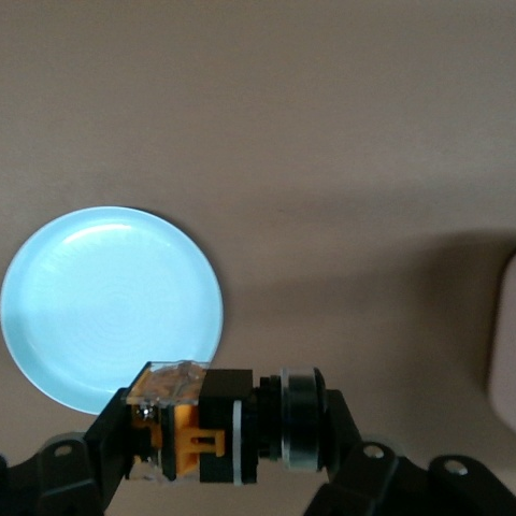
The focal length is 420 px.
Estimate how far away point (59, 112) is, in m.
0.345
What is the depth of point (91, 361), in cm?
37.2
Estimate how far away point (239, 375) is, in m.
0.147
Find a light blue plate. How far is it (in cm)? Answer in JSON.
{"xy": [109, 290], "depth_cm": 36.5}
